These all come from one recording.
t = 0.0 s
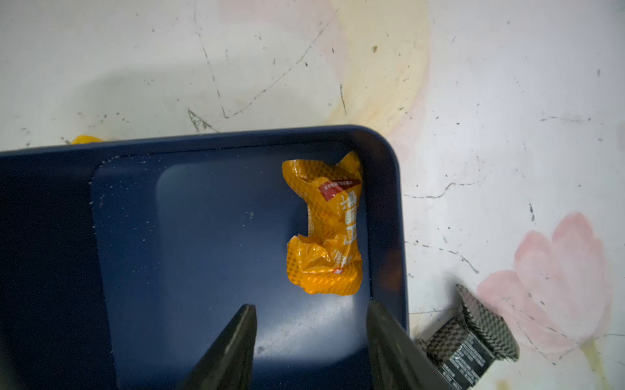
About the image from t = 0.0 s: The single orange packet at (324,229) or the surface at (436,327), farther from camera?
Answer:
The surface at (436,327).
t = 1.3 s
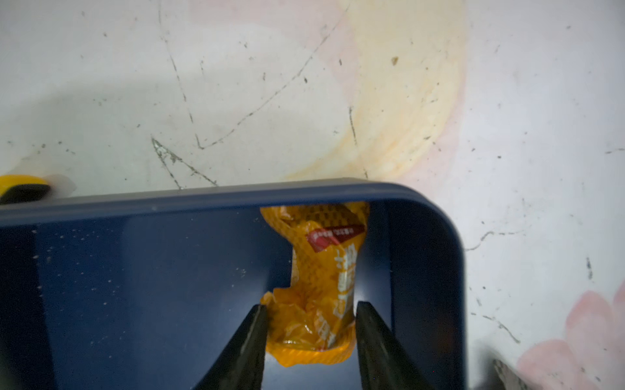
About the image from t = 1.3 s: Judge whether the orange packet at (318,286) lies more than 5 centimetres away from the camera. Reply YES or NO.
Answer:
YES.
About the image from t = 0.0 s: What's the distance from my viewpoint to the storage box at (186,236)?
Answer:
Approx. 15.0 centimetres.
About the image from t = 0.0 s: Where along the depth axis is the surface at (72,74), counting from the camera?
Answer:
Approx. 14.2 centimetres.
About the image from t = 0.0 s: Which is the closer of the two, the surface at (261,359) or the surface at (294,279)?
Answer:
The surface at (294,279).
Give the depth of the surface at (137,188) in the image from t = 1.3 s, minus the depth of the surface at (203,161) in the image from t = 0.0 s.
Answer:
-3.2 centimetres.
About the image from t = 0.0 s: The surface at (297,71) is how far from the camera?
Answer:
Approx. 14.9 centimetres.
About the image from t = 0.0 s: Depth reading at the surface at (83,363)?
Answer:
Approx. 13.2 centimetres.
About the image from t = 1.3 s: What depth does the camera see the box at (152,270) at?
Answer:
Approx. 11.6 centimetres.
